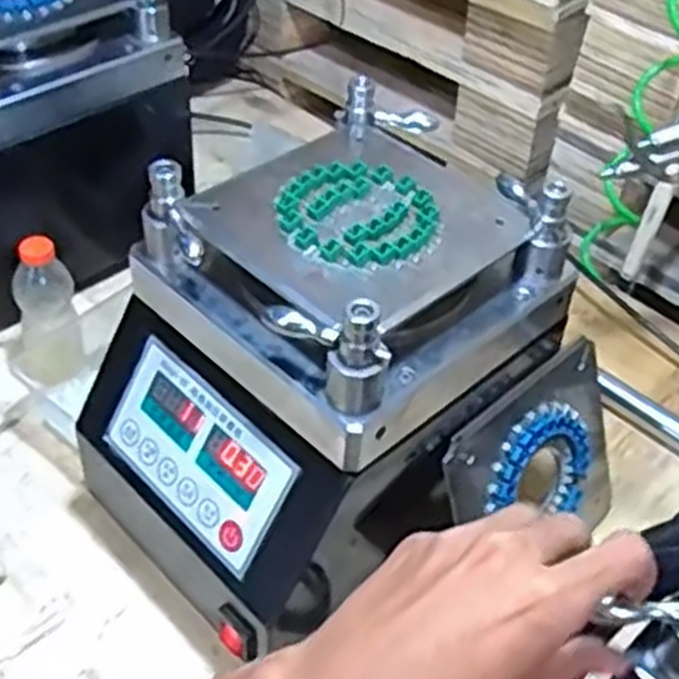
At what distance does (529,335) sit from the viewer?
622 millimetres

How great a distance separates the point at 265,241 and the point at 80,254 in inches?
19.56

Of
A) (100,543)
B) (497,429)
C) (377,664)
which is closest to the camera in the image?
(377,664)

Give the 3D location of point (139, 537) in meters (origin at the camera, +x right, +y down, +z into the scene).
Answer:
(-0.157, 0.155, 0.736)

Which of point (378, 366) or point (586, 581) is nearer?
point (586, 581)

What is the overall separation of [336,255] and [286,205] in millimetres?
57

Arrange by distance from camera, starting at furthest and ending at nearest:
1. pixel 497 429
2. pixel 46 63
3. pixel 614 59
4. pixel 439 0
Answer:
pixel 439 0 > pixel 614 59 > pixel 46 63 > pixel 497 429

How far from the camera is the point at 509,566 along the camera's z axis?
34.3 centimetres

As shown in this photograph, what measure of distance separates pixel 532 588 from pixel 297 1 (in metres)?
1.183

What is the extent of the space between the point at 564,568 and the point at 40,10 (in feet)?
2.212

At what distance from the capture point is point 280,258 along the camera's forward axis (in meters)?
0.568

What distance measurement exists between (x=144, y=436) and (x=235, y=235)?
0.517 ft

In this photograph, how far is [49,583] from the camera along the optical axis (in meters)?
0.709

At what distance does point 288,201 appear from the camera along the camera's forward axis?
23.57 inches

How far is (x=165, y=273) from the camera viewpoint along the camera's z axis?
618mm

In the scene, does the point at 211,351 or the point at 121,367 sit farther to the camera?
the point at 121,367

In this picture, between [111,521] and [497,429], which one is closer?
[497,429]

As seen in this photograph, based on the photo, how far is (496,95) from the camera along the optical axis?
3.773 feet

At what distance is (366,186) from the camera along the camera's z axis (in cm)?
61.8

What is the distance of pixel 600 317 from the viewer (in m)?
0.953

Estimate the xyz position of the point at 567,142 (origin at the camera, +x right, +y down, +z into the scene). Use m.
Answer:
(0.261, -0.226, 1.061)

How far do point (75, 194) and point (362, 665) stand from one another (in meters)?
0.722

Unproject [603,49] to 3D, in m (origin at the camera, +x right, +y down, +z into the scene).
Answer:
(0.276, -0.303, 0.962)
